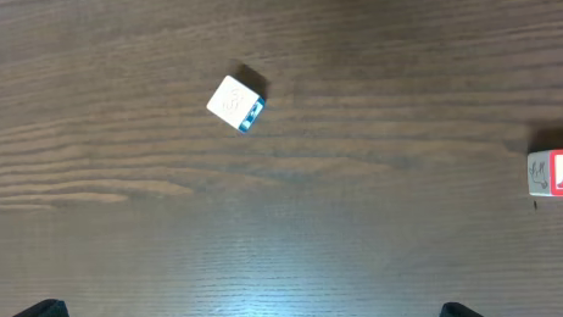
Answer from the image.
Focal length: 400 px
What's the depth of the point at (149, 28) in this frame?
Options: 700 millimetres | 1426 millimetres | 2905 millimetres | 343 millimetres
=> 343 millimetres
In this photo, does the point at (230, 282) lie less than 200 millimetres from the point the shot was taken from?
Options: Yes | No
=> No
I'd like to know the distance between the point at (380, 15) and the point at (31, 189).
Options: 341 millimetres | 224 millimetres | 148 millimetres | 97 millimetres
=> 341 millimetres
how far away is the point at (50, 115) from the camera in this shot
Options: 3285 millimetres | 351 millimetres | 1559 millimetres | 740 millimetres
=> 351 millimetres
I'd like the distance from the camera to the point at (129, 1).
Options: 113 millimetres | 348 millimetres | 64 millimetres | 198 millimetres
=> 348 millimetres
What's the distance between the point at (149, 28) and the point at (99, 188)?
Options: 457 millimetres | 148 millimetres | 260 millimetres | 805 millimetres
=> 148 millimetres
Looking at this photo, what's the depth of the point at (31, 189)?
Options: 3125 millimetres | 1505 millimetres | 725 millimetres | 349 millimetres
=> 349 millimetres
